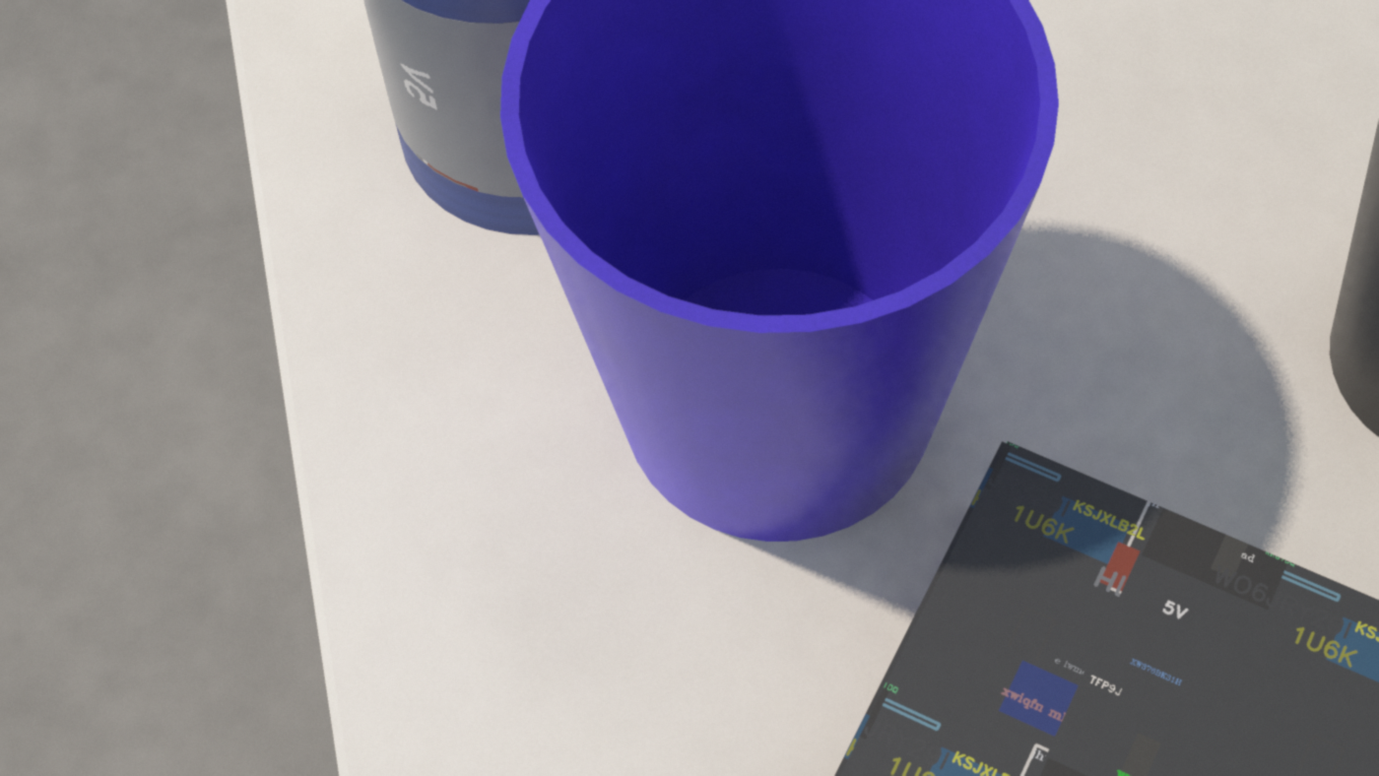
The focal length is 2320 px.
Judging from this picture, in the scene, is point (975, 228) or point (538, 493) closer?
point (975, 228)

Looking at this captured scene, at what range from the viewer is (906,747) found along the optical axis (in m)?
0.400

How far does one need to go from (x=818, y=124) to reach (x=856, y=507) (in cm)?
7.4

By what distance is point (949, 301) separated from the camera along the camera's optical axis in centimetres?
36.6

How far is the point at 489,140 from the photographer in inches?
18.17

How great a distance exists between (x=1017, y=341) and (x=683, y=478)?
8.4cm

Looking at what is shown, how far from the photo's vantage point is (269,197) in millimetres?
499

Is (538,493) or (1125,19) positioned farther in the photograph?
(1125,19)

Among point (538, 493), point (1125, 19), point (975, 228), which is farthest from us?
point (1125, 19)

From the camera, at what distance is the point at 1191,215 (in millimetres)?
489

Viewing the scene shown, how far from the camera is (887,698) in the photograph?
0.405 metres

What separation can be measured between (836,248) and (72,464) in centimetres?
76.0

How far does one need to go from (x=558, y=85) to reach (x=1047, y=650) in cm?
13.1

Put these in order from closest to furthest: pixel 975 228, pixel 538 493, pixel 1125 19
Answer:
pixel 975 228 < pixel 538 493 < pixel 1125 19

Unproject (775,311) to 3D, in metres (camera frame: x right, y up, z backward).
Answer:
(0.018, 0.016, -0.477)

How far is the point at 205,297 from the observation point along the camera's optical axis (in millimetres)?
1193

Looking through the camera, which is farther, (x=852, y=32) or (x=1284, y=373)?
(x=1284, y=373)

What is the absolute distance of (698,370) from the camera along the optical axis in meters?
0.377

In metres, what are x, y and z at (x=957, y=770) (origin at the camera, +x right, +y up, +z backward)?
(0.046, -0.066, -0.398)

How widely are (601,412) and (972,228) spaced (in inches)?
3.63

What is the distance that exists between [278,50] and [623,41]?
0.437 ft

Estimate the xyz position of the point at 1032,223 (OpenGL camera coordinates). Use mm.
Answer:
(73, 35, -490)

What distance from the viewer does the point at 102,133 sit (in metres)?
1.244
